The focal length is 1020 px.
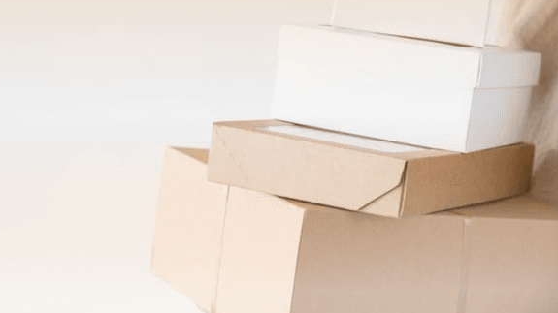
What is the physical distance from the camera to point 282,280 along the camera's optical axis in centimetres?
64

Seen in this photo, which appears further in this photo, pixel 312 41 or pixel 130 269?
pixel 130 269

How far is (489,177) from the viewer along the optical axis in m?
0.68

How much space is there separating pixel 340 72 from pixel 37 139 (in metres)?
1.37

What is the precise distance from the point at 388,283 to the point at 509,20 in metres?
0.40

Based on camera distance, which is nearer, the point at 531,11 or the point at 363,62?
the point at 363,62

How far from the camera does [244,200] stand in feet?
2.19

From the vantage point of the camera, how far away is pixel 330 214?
622 millimetres

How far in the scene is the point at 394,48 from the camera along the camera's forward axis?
65cm

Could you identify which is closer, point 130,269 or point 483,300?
point 483,300

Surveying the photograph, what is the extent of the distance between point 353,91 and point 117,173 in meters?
1.30

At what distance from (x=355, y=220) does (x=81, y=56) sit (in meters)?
1.43

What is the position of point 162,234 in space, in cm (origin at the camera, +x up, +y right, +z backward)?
(-6, -9, -78)

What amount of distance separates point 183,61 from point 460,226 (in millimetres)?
1371

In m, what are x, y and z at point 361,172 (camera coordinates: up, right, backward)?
(-0.01, 0.05, -0.60)

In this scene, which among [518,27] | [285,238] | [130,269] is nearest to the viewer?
[285,238]

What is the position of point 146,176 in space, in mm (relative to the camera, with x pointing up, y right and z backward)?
(-37, -246, -1918)

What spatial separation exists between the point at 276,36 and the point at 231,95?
14cm

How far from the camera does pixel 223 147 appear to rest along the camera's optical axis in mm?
651

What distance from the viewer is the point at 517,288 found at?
2.21 feet

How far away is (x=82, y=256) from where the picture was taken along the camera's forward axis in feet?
6.16

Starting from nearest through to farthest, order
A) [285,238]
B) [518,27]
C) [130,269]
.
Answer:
[285,238], [518,27], [130,269]

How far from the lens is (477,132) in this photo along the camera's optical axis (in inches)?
25.9
